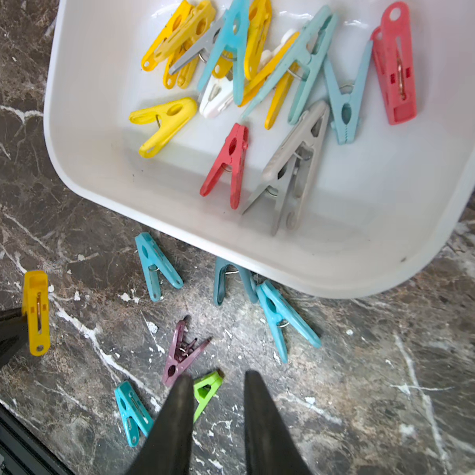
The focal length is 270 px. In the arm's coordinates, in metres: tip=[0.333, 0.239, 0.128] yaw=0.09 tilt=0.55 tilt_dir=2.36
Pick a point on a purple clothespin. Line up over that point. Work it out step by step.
Purple clothespin: pixel (183, 353)
Where the gripper would land: (271, 303)
Offset right in the picture ≈ -0.075 m
Offset up in the picture ≈ -0.050 m
Picture right, in the arm's axes = (cos(yaw), sin(yaw)) = (cos(0.09), sin(0.09)) = (0.996, 0.090)
Picture up, in the arm's axes = (-sin(yaw), cos(yaw)) = (-0.090, 0.996)
Move = offset right × picture right + offset up × picture up = -0.075 × (0.996, 0.090) + (-0.050) × (-0.090, 0.996) = (-0.070, -0.057) m
Goal = tip + move = (0.333, 0.239) + (-0.070, -0.057) = (0.263, 0.182) m
Length of the move = √((-0.070)² + (-0.057)²) = 0.090 m
Already lined up (within 0.02 m)? 0.090 ≥ 0.02, so no
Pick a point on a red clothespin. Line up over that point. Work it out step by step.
Red clothespin: pixel (391, 37)
Where the gripper would land: (271, 303)
Offset right in the picture ≈ 0.066 m
Offset up in the picture ≈ 0.148 m
Picture right, in the arm's axes = (cos(yaw), sin(yaw)) = (cos(0.09), sin(0.09)) = (0.996, 0.090)
Picture up, in the arm's axes = (-sin(yaw), cos(yaw)) = (-0.090, 0.996)
Move = offset right × picture right + offset up × picture up = 0.066 × (0.996, 0.090) + 0.148 × (-0.090, 0.996) = (0.052, 0.153) m
Goal = tip + move = (0.333, 0.239) + (0.052, 0.153) = (0.385, 0.392) m
Length of the move = √(0.052² + 0.153²) = 0.162 m
Already lined up (within 0.02 m)? 0.162 ≥ 0.02, so no
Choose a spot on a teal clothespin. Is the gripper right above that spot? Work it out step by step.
Teal clothespin: pixel (153, 259)
Where the gripper would land: (271, 303)
Offset right in the picture ≈ -0.099 m
Offset up in the picture ≈ 0.024 m
Picture right, in the arm's axes = (cos(yaw), sin(yaw)) = (cos(0.09), sin(0.09)) = (0.996, 0.090)
Picture up, in the arm's axes = (-sin(yaw), cos(yaw)) = (-0.090, 0.996)
Move = offset right × picture right + offset up × picture up = -0.099 × (0.996, 0.090) + 0.024 × (-0.090, 0.996) = (-0.101, 0.015) m
Goal = tip + move = (0.333, 0.239) + (-0.101, 0.015) = (0.232, 0.254) m
Length of the move = √((-0.101)² + 0.015²) = 0.102 m
Lined up (within 0.02 m)? 0.102 ≥ 0.02, so no
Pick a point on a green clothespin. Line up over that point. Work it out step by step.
Green clothespin: pixel (206, 386)
Where the gripper would land: (271, 303)
Offset right in the picture ≈ -0.056 m
Offset up in the picture ≈ -0.078 m
Picture right, in the arm's axes = (cos(yaw), sin(yaw)) = (cos(0.09), sin(0.09)) = (0.996, 0.090)
Picture up, in the arm's axes = (-sin(yaw), cos(yaw)) = (-0.090, 0.996)
Move = offset right × picture right + offset up × picture up = -0.056 × (0.996, 0.090) + (-0.078) × (-0.090, 0.996) = (-0.049, -0.083) m
Goal = tip + move = (0.333, 0.239) + (-0.049, -0.083) = (0.284, 0.156) m
Length of the move = √((-0.049)² + (-0.083)²) = 0.096 m
Already lined up (within 0.02 m)? 0.096 ≥ 0.02, so no
